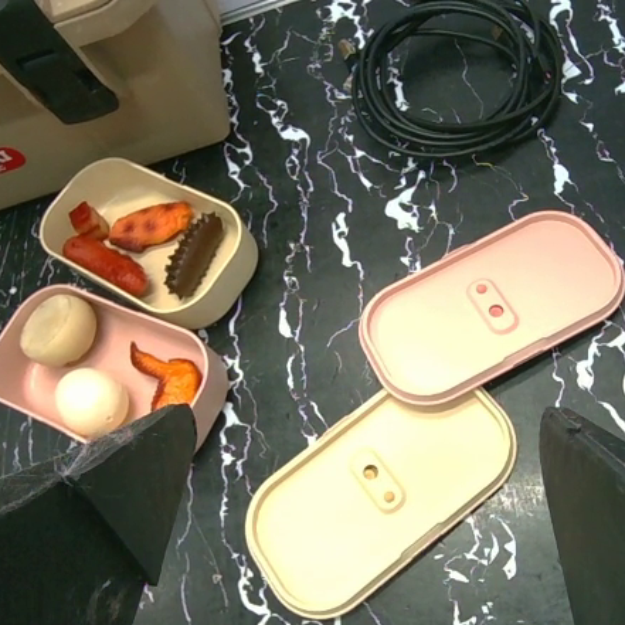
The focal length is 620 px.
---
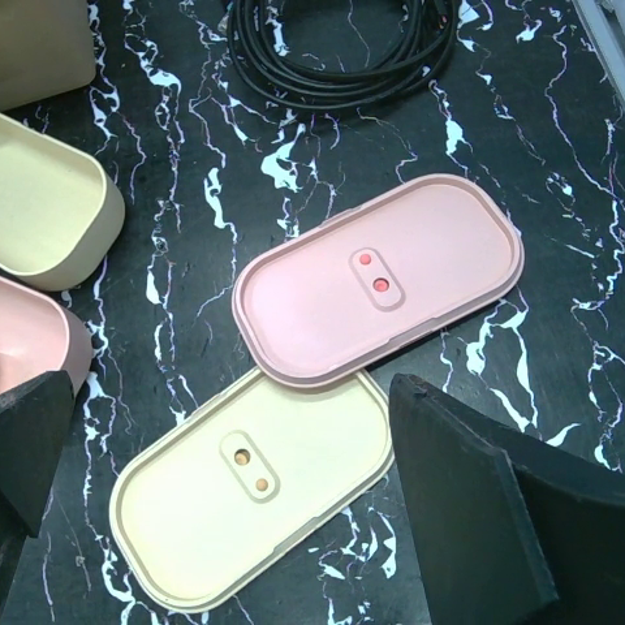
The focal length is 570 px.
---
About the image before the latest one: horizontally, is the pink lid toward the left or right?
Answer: Right.
